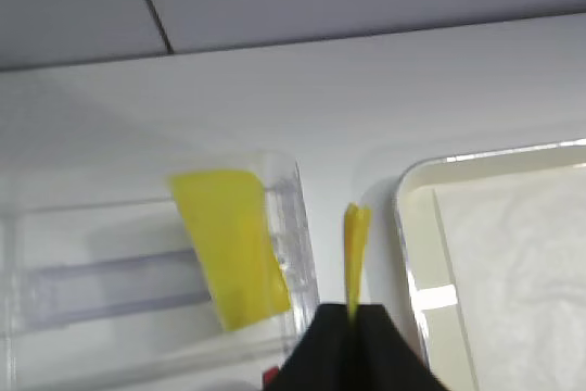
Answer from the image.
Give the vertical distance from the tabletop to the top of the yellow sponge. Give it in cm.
8.0
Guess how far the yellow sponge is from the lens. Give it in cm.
26.2
